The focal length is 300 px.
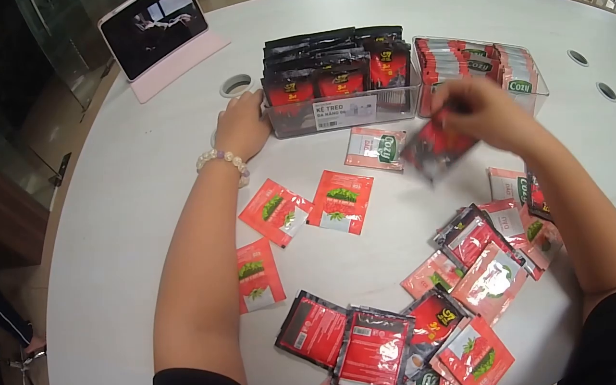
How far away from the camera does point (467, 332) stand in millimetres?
235

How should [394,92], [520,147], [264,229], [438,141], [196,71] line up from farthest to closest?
1. [196,71]
2. [394,92]
3. [264,229]
4. [438,141]
5. [520,147]

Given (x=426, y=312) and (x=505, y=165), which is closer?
(x=426, y=312)

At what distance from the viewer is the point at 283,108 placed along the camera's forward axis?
1.232 feet

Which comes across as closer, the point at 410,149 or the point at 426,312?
the point at 426,312

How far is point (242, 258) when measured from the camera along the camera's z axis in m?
0.329

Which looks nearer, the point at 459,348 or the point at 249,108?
the point at 459,348

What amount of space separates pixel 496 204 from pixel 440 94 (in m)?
0.149

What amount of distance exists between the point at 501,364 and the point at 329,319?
0.621 ft

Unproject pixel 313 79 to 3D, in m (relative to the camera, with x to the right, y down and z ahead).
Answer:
(0.004, -0.137, 0.341)

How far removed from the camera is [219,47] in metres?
0.587

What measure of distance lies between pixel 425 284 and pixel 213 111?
439mm

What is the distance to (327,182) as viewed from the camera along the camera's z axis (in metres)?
0.366

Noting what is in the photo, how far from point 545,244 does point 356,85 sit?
30.9 cm

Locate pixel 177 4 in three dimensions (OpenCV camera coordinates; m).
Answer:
(-0.336, -0.449, 0.560)

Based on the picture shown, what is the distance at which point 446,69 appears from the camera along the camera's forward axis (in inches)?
13.42

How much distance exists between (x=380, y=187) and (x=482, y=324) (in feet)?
0.661

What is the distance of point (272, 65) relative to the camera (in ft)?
1.237

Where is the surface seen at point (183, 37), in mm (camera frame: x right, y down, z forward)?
(-319, -375, 609)

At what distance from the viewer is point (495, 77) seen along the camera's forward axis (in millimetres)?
356

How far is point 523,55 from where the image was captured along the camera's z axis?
1.105 ft

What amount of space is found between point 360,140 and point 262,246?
188mm

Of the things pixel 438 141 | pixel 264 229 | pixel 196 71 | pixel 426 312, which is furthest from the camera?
pixel 196 71
